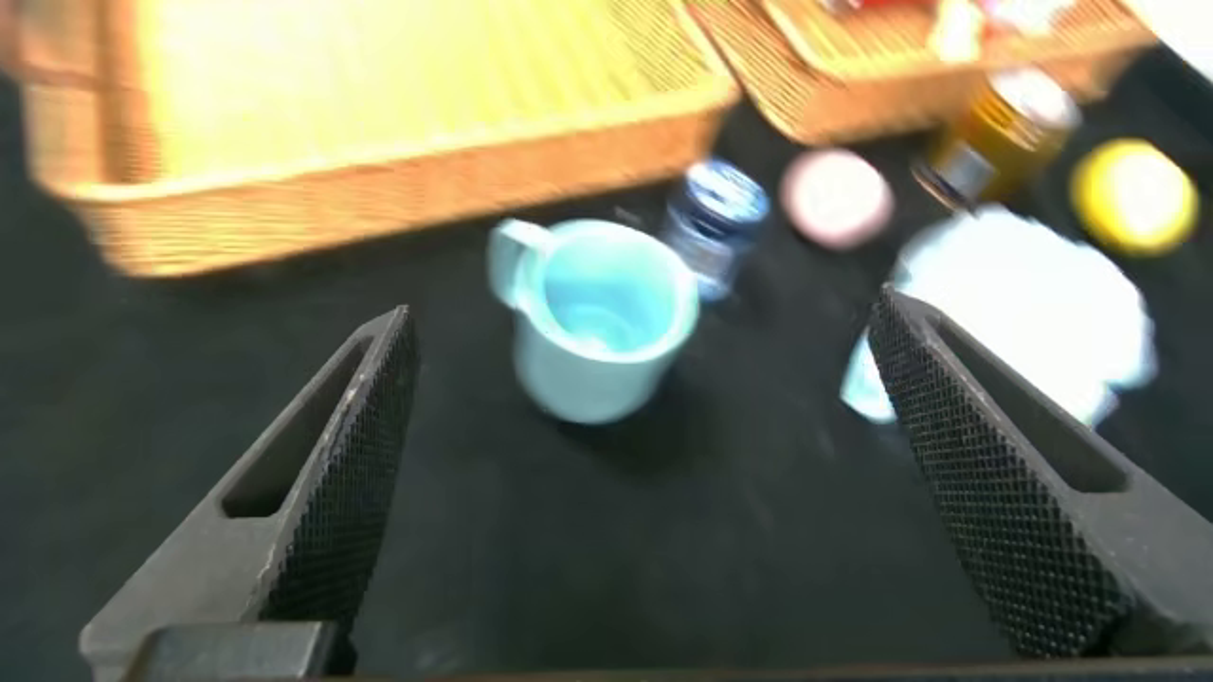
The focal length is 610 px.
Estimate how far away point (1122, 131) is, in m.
0.590
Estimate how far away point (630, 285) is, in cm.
33.2
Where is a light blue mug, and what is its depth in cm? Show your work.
Location: (596, 283)
Opposite edges: (593, 220), (593, 423)
Span in the image = 423 - 220 = 203 px
True span ≈ 10.6 cm
Depth = focal length × true span / span in the image = 610 × 10.6 / 203 = 31.9 cm
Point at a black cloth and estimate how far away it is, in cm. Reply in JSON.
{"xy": [702, 537], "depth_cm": 32.8}
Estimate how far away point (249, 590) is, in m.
0.066
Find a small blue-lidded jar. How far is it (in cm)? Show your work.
Location: (717, 209)
Opposite edges: (667, 207), (750, 248)
Span in the image = √((750 - 667)² + (248 - 207)²) = 93 px
True span ≈ 5.6 cm
Depth = focal length × true span / span in the image = 610 × 5.6 / 93 = 36.7 cm
